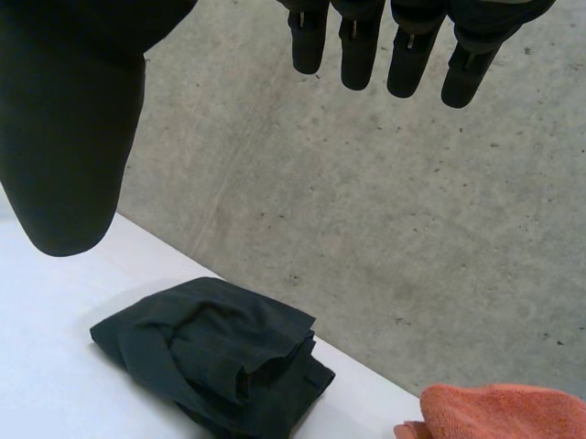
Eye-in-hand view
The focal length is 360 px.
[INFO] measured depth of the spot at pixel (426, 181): 61 centimetres
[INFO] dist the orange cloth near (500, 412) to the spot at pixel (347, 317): 35 centimetres
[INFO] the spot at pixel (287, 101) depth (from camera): 67 centimetres
